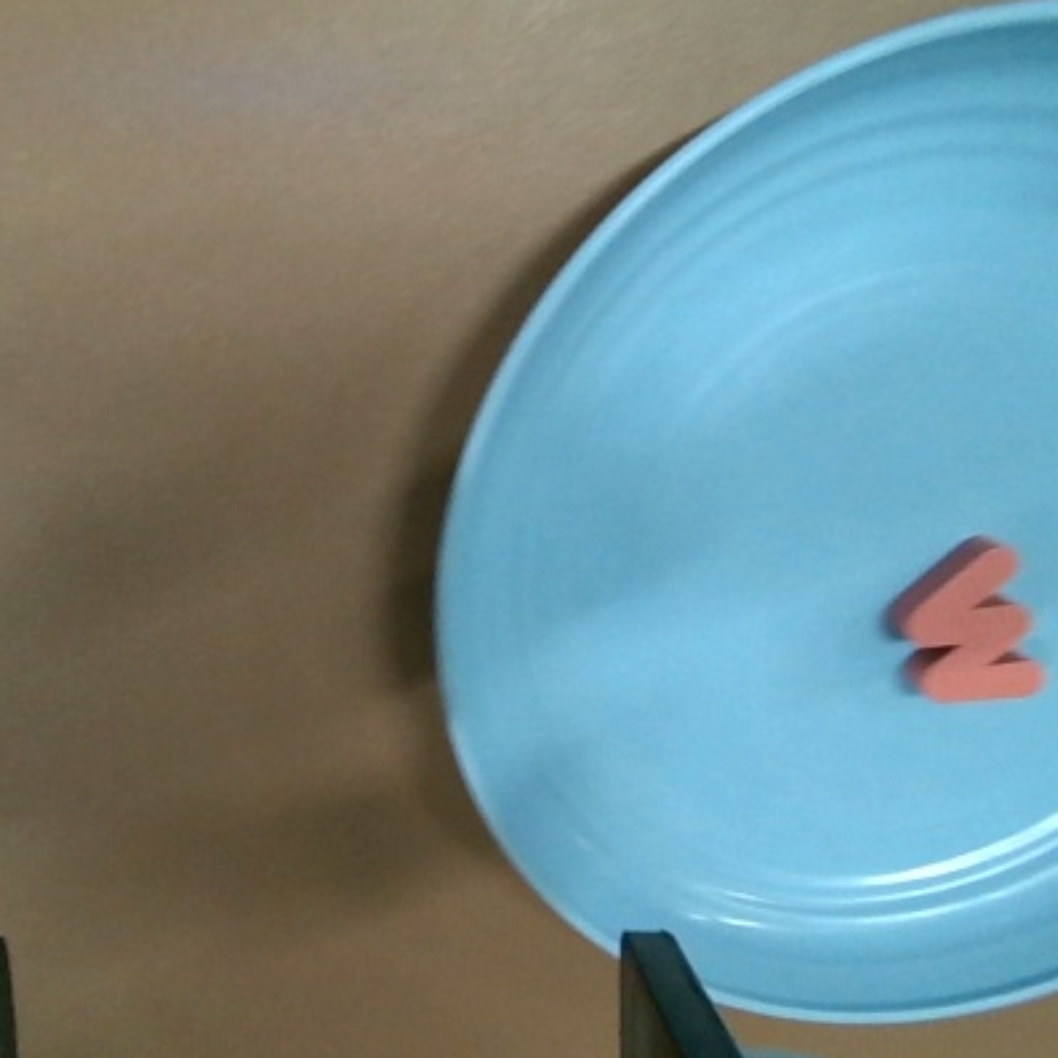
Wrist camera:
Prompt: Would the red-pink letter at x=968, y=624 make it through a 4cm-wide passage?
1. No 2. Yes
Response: 2

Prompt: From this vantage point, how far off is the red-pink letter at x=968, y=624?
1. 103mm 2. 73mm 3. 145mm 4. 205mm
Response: 4

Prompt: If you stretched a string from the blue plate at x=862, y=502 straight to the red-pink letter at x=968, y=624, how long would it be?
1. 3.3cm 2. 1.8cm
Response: 1

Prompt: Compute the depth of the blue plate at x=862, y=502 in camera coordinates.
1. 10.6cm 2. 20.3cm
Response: 2

